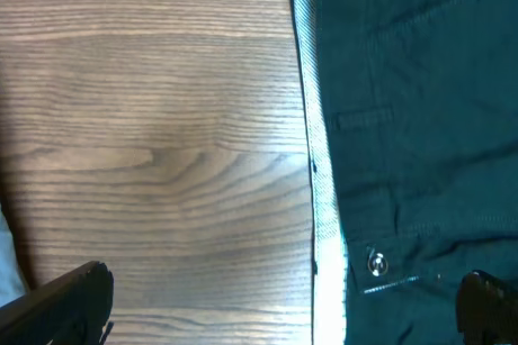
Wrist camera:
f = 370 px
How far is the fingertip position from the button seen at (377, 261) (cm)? About 20.6 cm
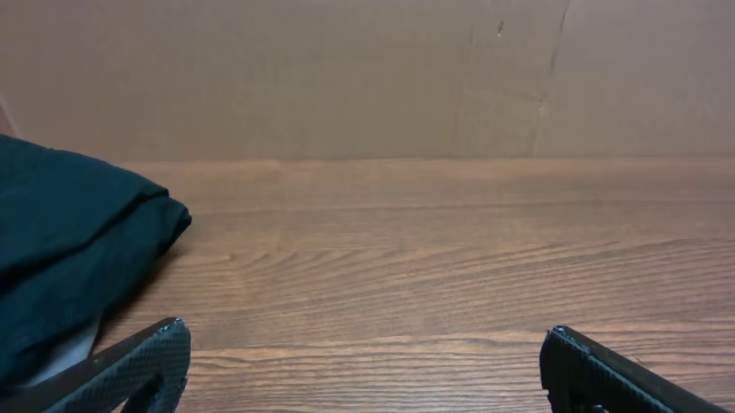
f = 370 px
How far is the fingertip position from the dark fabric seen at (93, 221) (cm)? About 29.2 cm
